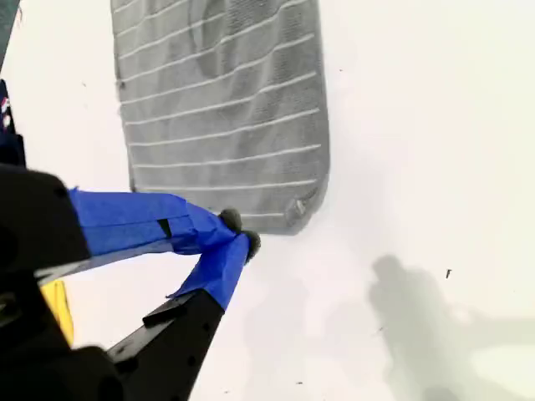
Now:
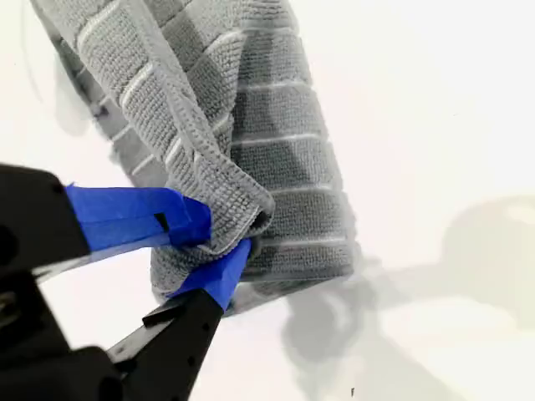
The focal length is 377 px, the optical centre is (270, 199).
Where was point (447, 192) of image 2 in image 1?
out of view
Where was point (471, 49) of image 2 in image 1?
out of view
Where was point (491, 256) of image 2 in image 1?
out of view
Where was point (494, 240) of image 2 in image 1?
out of view
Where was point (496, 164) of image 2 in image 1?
out of view
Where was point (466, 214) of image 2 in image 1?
out of view
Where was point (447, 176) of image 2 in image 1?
out of view
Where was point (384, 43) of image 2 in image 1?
out of view
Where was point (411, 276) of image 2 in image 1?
out of view
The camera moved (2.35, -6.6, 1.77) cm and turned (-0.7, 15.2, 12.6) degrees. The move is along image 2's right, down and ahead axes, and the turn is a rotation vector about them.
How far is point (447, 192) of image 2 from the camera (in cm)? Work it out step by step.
In image 1: out of view, so can't triangulate
Depth by eye ≈ 16.3 cm
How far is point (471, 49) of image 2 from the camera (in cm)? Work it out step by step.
In image 1: out of view, so can't triangulate
Depth by eye ≈ 14.6 cm
